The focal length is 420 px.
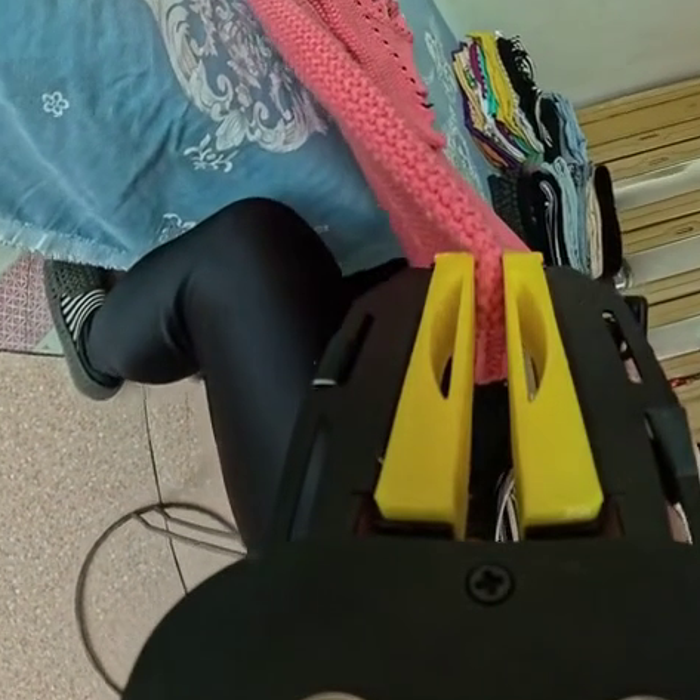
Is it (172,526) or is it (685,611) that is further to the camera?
(172,526)

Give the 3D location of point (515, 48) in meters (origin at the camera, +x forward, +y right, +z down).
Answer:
(1.084, 0.502, -1.024)

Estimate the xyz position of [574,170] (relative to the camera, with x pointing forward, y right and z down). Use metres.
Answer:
(1.158, 0.734, -0.598)

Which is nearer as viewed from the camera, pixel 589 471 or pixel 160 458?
pixel 589 471

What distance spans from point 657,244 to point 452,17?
4.782 ft

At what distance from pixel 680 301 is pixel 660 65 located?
4.163ft

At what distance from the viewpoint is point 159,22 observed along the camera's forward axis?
28.8 centimetres

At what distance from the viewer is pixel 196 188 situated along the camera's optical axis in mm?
470

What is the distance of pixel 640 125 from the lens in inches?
61.17

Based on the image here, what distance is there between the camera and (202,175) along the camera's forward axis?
1.467ft

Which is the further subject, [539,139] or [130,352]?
[539,139]

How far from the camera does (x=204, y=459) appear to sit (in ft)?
3.38

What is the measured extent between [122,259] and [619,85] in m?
2.32

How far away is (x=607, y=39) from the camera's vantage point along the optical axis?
1.24 metres

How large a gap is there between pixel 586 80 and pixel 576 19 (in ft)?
1.52

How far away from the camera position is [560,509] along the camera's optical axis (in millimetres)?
61

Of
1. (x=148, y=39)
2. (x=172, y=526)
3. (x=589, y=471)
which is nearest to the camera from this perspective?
(x=589, y=471)

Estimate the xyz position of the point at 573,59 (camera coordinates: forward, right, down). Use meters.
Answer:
(1.409, 0.961, -1.346)

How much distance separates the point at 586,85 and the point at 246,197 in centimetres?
203.9

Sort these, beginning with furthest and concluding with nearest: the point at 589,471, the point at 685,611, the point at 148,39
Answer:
the point at 148,39 → the point at 589,471 → the point at 685,611

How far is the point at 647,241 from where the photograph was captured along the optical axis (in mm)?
1622

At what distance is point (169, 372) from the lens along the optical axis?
0.53m

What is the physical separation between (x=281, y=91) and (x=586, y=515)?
51.7cm
